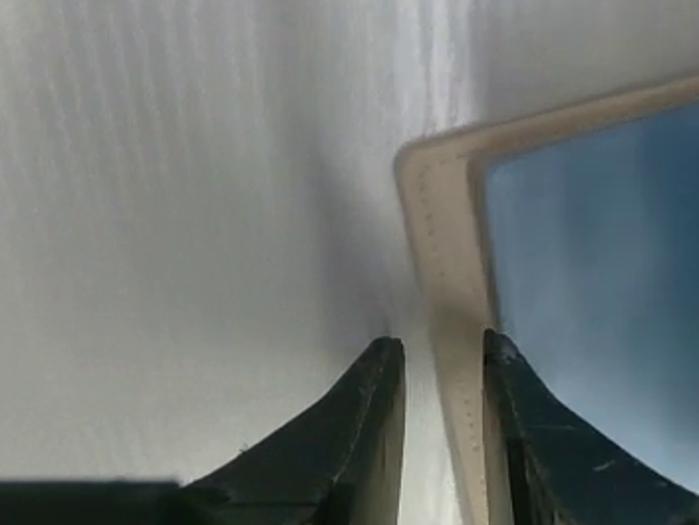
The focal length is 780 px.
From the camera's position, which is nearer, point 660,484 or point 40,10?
point 660,484

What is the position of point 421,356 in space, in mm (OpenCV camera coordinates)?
(14, 19, 152)

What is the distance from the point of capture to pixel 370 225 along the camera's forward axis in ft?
0.45

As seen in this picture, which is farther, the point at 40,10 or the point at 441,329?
the point at 441,329

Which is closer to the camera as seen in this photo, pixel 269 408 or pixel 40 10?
pixel 40 10

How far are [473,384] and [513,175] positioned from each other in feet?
0.15

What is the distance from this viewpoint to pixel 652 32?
13.4 cm

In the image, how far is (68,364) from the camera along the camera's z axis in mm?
138

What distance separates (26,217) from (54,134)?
0.01 m

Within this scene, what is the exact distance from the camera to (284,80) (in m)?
0.12

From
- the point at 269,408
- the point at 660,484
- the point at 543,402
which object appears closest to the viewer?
the point at 660,484

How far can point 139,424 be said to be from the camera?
146 millimetres

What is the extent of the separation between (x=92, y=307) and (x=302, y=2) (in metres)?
0.06

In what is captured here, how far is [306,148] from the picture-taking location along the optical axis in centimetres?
13.0

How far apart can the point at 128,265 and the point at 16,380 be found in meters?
0.03

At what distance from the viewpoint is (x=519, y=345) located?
0.15 m

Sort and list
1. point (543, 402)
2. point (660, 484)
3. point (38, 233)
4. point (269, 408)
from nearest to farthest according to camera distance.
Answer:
point (660, 484), point (543, 402), point (38, 233), point (269, 408)

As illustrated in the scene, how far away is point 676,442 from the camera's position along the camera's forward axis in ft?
0.58

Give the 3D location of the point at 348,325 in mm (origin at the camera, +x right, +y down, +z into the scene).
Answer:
(0, 12, 146)

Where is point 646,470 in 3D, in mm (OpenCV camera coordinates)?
(32, 23, 81)

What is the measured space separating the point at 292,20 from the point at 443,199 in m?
0.04

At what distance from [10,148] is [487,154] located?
77 mm

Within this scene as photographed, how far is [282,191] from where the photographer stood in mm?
133
